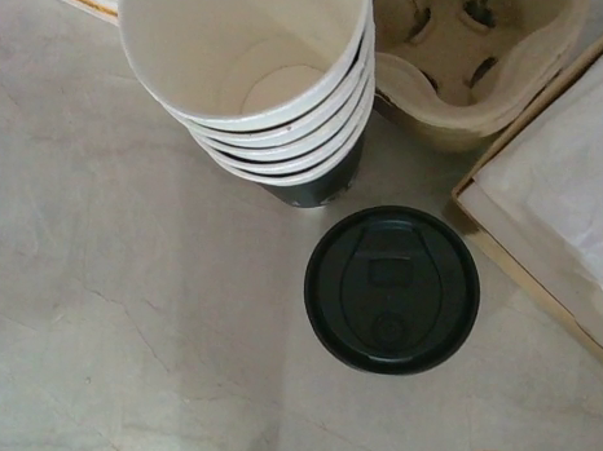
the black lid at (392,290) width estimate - 8.7cm
